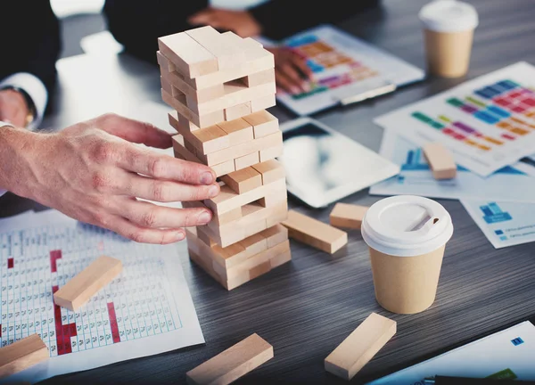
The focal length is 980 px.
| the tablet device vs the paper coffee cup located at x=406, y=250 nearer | The paper coffee cup |
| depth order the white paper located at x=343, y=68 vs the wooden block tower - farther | The white paper |
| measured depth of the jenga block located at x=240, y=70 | 92 centimeters |
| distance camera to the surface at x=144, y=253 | 106 centimeters |
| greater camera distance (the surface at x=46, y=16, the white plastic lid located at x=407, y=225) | The surface at x=46, y=16 |
